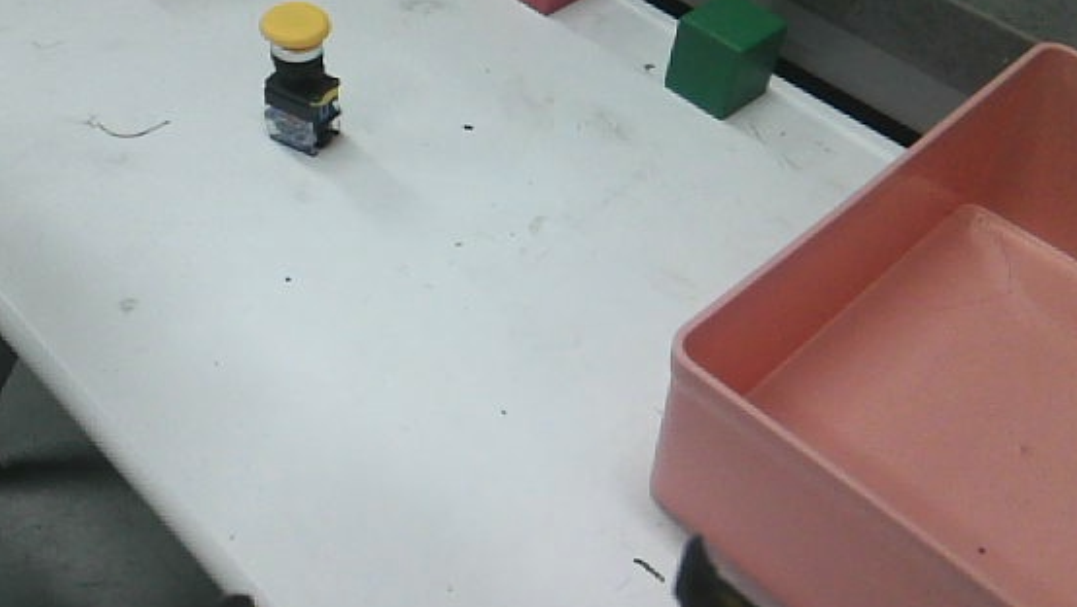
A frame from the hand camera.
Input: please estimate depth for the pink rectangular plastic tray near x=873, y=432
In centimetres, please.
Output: 45.8 centimetres.
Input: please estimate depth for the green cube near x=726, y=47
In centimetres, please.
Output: 57.0 centimetres.
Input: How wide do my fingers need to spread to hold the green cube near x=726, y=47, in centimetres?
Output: 6.5 centimetres.
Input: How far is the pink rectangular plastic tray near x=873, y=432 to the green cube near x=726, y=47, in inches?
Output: 10.0 inches.
